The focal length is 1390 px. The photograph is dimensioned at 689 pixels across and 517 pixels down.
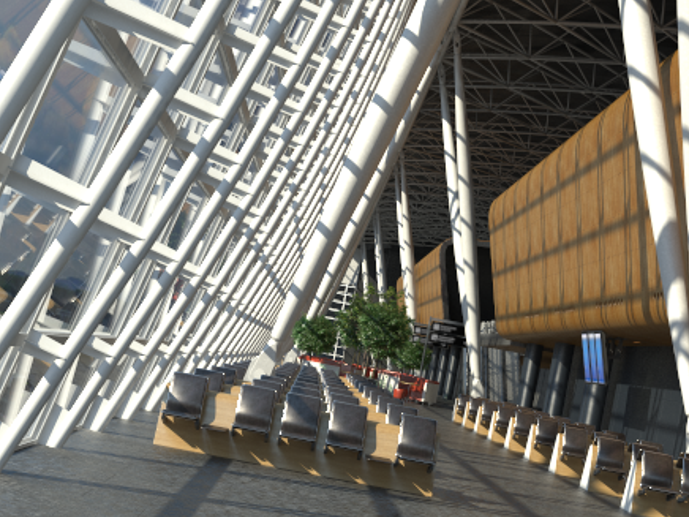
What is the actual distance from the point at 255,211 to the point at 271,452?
426 centimetres

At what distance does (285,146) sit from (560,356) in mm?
30058

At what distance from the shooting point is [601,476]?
22300 mm

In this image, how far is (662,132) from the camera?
85.4 ft

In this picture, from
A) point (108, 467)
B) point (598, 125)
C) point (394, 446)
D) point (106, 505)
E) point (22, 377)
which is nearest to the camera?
point (106, 505)

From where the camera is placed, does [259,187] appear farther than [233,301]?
No

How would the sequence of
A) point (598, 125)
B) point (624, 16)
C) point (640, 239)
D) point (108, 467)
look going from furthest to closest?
point (598, 125)
point (640, 239)
point (624, 16)
point (108, 467)

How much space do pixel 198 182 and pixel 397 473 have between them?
174 inches

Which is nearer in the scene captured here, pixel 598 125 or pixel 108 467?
pixel 108 467

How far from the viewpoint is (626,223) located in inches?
1207

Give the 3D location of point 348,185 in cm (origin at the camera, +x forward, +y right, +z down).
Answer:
(2330, 5, -119)

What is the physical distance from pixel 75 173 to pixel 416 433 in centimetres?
690

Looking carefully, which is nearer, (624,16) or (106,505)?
(106,505)

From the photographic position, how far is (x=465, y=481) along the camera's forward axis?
19.3 meters

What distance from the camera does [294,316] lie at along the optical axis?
2376 centimetres

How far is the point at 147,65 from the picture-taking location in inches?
434

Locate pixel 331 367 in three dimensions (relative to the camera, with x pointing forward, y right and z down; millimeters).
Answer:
(55359, -549, 4339)

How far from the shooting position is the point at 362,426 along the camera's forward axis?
1605 cm

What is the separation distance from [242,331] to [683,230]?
10.8m

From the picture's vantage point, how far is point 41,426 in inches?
529

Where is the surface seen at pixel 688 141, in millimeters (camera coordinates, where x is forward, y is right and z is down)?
(23195, 5483, -1854)

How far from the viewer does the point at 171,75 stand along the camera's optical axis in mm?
8242

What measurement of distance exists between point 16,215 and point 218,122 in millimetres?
2262
